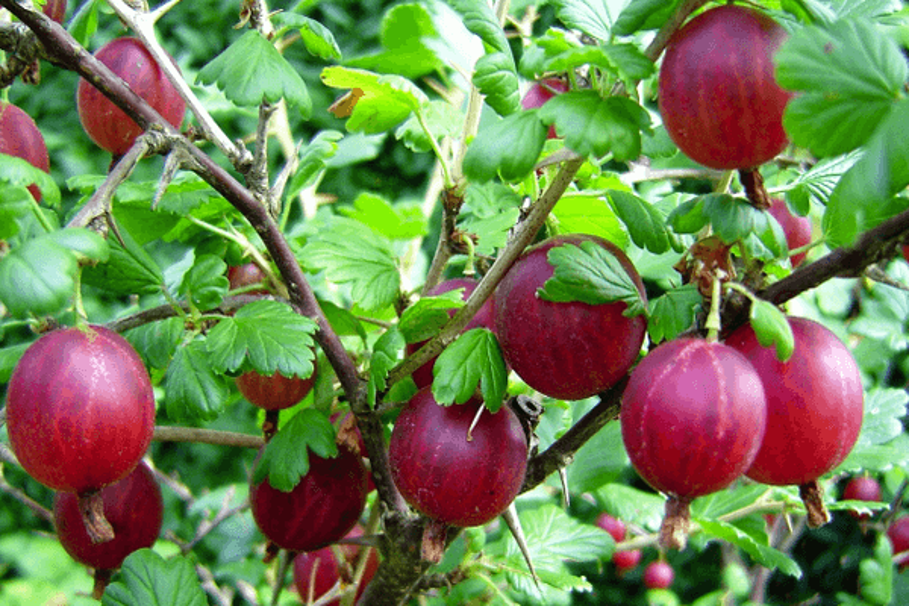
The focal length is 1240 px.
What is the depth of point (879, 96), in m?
0.142
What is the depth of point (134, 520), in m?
0.240
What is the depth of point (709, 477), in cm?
16.7
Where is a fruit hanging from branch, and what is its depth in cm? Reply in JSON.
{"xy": [81, 414], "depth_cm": 17.6}
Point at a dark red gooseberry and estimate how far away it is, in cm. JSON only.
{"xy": [691, 423], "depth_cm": 16.4}
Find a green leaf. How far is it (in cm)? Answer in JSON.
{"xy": [256, 74], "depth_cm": 22.1}
